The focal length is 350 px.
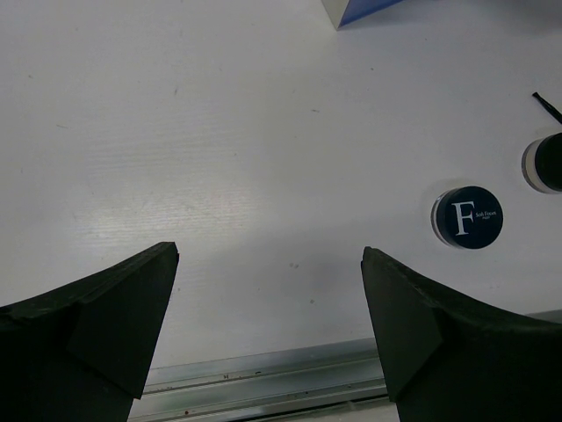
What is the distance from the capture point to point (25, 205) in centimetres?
32.7

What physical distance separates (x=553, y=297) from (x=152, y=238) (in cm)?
43.0

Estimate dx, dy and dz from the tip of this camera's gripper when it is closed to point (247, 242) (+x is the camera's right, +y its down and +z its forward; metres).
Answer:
(-0.028, 0.011, 0.195)

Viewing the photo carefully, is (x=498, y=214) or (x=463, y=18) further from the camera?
(x=463, y=18)

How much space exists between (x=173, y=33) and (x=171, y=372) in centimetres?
33.7

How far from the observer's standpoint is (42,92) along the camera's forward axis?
0.333 metres

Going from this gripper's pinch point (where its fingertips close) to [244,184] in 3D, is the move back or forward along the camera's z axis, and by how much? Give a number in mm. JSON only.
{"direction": "forward", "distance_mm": 197}

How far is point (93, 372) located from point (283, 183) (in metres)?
0.278

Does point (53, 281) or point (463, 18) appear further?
point (463, 18)

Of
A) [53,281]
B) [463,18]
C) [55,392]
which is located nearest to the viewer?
[55,392]

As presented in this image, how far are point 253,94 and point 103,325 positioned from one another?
30.3 cm

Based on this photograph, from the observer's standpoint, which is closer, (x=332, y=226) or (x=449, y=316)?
(x=449, y=316)

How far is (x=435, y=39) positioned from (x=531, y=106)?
131mm

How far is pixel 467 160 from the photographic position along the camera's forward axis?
370mm

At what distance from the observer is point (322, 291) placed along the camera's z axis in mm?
350

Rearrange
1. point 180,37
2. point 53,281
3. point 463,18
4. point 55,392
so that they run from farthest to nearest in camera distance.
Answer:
point 463,18 > point 180,37 > point 53,281 > point 55,392

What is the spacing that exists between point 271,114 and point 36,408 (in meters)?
0.318

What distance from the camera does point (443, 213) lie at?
341 mm

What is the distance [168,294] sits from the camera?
0.143m

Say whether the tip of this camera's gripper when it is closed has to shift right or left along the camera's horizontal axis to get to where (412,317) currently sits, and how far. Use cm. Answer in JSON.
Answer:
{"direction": "right", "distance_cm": 4.1}

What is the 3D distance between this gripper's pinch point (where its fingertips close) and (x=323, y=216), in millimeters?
210

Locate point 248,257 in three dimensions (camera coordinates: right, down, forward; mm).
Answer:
(-32, 43, 344)

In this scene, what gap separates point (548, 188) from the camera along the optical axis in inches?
14.16

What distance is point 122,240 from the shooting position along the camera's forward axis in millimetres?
334

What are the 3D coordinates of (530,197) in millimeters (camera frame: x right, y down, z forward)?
(274, -19, 374)

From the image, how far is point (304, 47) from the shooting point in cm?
35.9

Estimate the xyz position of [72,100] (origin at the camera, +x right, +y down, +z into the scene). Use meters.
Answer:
(-0.205, -0.111, 0.335)
